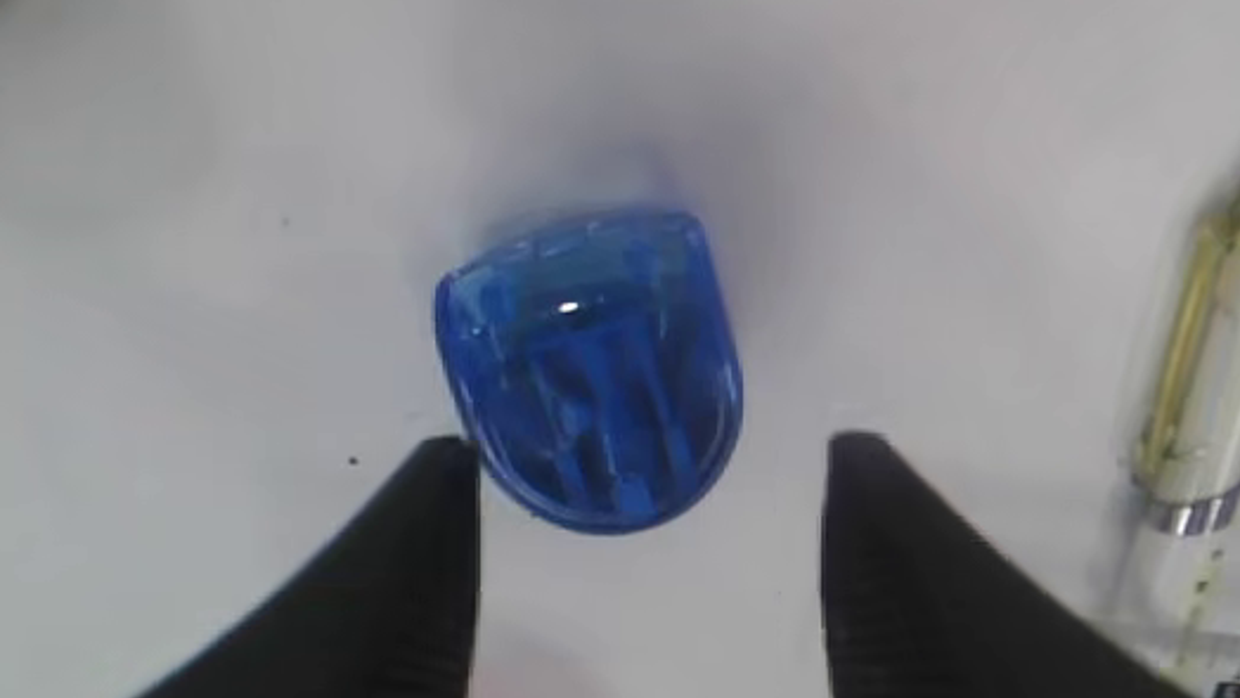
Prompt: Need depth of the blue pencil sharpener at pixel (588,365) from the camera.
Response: approximately 14.6cm

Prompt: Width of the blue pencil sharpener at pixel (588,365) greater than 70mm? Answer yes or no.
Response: no

